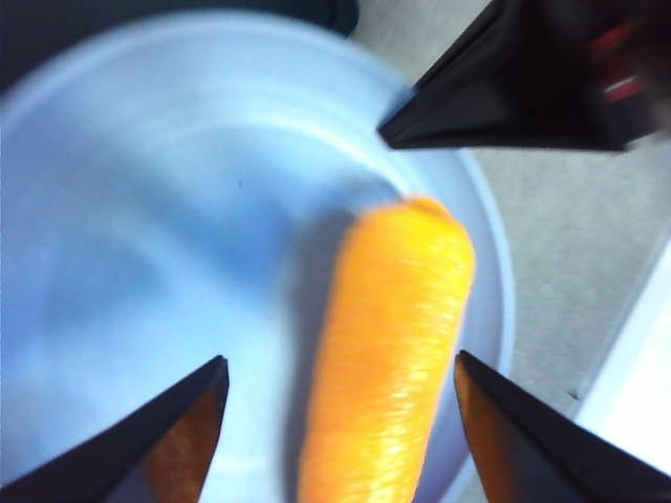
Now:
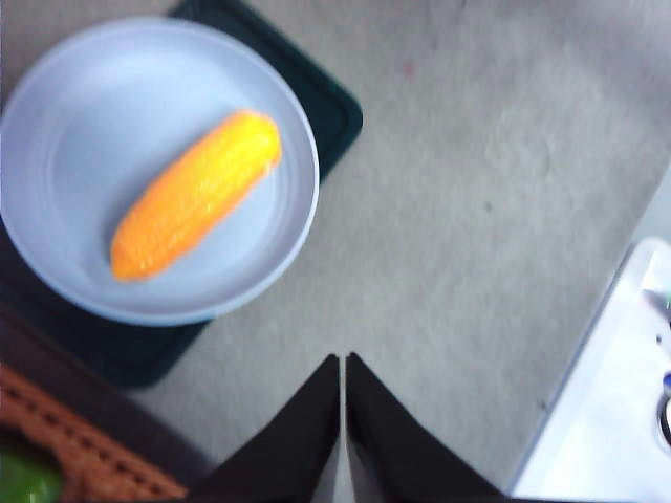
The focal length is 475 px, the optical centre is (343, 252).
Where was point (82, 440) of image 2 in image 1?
out of view
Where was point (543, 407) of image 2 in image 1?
[575, 397]
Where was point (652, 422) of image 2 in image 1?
out of view
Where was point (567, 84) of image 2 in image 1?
out of view
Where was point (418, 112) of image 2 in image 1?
[432, 14]
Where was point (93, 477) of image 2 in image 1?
out of view
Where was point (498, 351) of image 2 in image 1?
[524, 332]
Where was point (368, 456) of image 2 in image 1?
on the gripper
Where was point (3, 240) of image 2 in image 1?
out of view
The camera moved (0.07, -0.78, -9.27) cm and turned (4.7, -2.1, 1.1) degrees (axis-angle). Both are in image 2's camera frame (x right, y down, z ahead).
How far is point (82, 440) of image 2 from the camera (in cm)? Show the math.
Same point in image 1: out of view, so can't triangulate
Estimated depth ≈ 25.2 cm
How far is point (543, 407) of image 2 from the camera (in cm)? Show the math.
Same point in image 1: (575, 397)
Lens distortion: small
With the camera's turn undone = (575, 397) rotated by (-4.7, 2.1, -1.1) degrees = (607, 439)
Disparity in x = 607 - 543 = 64 px
Pixels from centre = 607 - 343 = 264 px
Depth = (focal length · move right - pixels from centre · move ahead) / disparity = (475 · 0.07 - 264 · (-9.27)) / 64 = (33.25 - (-2447.28)) / 64 = 2480.53 / 64 = 38.8 cm
